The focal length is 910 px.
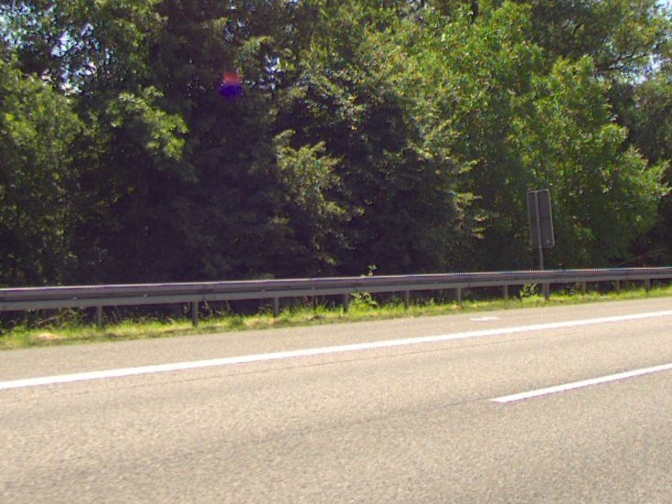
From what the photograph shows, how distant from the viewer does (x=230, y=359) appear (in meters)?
11.1

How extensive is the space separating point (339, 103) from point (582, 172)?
15.4 meters

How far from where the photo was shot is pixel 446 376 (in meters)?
10.1

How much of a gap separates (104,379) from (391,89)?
1989cm

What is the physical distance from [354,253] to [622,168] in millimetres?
12529

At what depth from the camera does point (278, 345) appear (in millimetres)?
12835

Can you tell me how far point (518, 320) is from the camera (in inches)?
685

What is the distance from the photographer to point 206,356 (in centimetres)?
1151

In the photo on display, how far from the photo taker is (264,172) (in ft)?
83.8

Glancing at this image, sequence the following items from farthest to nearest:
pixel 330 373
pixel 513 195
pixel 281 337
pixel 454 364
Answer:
1. pixel 513 195
2. pixel 281 337
3. pixel 454 364
4. pixel 330 373

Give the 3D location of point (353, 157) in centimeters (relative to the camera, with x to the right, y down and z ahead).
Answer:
(55, -322, 3257)

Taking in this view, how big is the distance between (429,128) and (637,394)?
19.8 m

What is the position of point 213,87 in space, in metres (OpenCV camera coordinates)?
(-3.40, -4.36, 24.79)

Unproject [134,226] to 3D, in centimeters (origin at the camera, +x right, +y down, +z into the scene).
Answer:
(-584, -70, 2572)

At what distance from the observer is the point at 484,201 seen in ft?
117

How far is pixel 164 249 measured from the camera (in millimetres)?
24144

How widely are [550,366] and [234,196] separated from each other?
14505mm

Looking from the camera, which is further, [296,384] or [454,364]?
[454,364]

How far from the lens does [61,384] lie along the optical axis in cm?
911

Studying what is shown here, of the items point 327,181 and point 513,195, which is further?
point 513,195

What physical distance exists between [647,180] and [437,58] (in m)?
11.7

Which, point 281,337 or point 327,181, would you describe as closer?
point 281,337

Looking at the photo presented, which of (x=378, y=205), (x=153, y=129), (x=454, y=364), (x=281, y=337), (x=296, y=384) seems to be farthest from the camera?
(x=378, y=205)
